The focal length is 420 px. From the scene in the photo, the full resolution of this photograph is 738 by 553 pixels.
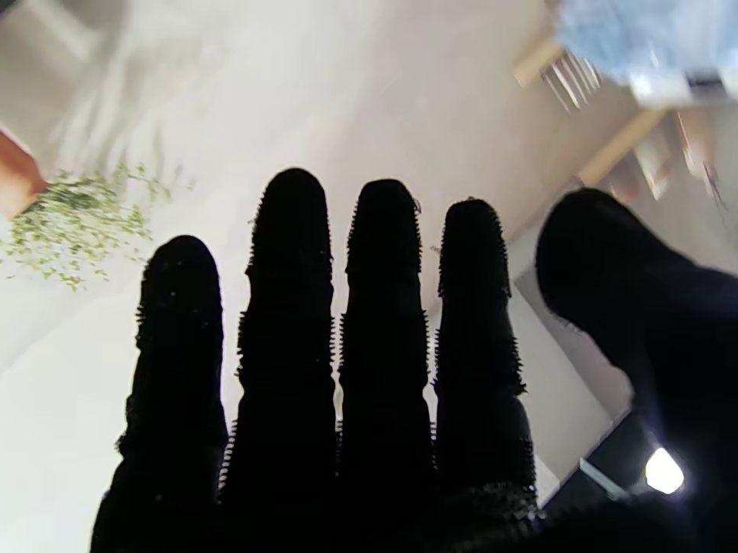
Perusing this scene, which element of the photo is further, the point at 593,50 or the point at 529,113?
the point at 529,113

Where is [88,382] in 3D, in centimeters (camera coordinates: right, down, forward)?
(-38.0, 14.5, 58.2)

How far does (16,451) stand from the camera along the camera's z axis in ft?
1.877

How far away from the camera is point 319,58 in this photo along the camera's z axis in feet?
1.846

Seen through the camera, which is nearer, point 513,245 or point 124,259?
point 124,259

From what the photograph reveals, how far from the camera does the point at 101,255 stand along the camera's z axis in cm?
55.0

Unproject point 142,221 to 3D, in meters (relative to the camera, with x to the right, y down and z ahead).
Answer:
(-0.294, -0.072, 0.556)

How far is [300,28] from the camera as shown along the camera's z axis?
54.8cm

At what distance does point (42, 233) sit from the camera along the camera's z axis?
520 mm

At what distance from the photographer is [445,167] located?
636mm

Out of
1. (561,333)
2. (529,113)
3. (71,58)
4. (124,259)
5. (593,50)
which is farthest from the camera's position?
(561,333)

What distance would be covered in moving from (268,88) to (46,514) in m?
0.669

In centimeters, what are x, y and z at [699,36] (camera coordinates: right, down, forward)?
(8.6, -6.2, 10.4)

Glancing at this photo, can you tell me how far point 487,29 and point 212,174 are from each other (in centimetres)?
44.5

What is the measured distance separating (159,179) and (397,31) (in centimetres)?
37.6

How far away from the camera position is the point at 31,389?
561mm

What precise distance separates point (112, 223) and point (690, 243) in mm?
997

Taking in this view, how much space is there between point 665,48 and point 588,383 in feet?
2.660

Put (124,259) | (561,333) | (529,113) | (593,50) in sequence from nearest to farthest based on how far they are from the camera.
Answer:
(593,50) → (124,259) → (529,113) → (561,333)

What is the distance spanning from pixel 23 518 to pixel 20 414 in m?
0.161

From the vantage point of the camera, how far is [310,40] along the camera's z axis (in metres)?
0.555

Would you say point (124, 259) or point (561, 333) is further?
point (561, 333)

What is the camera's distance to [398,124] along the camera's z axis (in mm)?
606
